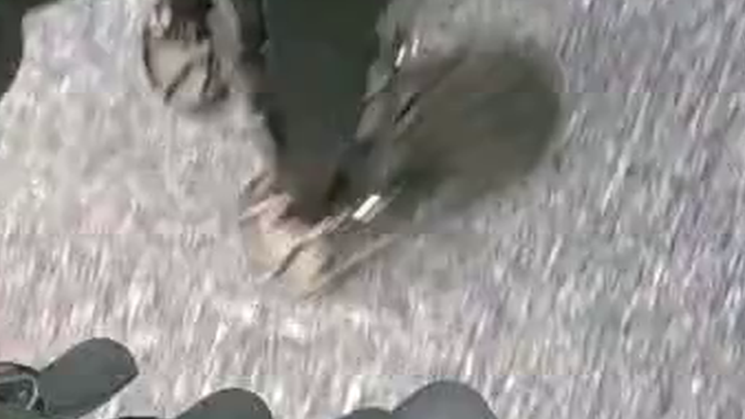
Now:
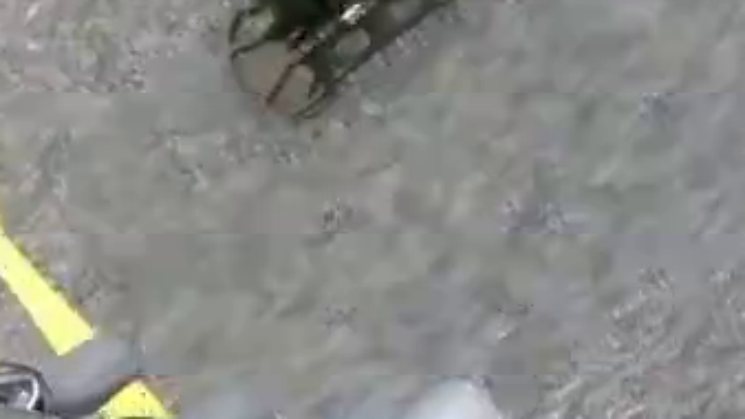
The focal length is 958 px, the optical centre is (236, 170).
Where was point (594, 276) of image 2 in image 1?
out of view
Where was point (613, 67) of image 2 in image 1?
[635, 271]
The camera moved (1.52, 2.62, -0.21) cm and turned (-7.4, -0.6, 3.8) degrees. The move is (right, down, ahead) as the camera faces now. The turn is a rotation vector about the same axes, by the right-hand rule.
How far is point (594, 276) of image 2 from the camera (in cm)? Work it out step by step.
In image 1: out of view, so can't triangulate
Depth by eye ≈ 46.7 cm
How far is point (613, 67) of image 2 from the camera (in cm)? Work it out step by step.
In image 1: (635, 271)
Lens distortion: small
With the camera's turn undone = (635, 271) rotated by (7.4, 0.6, -3.8) degrees = (647, 120)
Disparity in y = 120 - 67 = 53 px
Pixels from centre = 120 - 170 = -50 px
Depth = (focal length · move down - pixels from centre · move ahead) / disparity = (958 · 2.62 - (-50) · (-0.21)) / 53 = (2509.96 - 10.5) / 53 = 2499.46 / 53 = 47.2 cm
